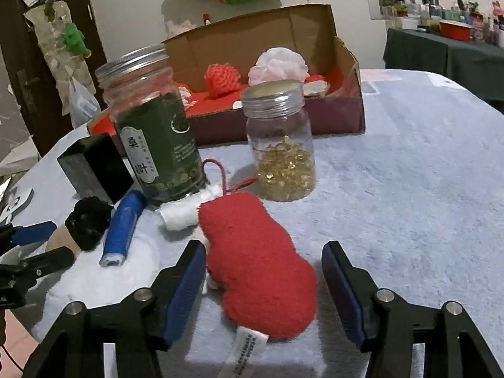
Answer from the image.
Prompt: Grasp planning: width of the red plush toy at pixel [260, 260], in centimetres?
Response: approximately 4.1 cm

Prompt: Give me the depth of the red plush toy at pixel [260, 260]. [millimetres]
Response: approximately 105 mm

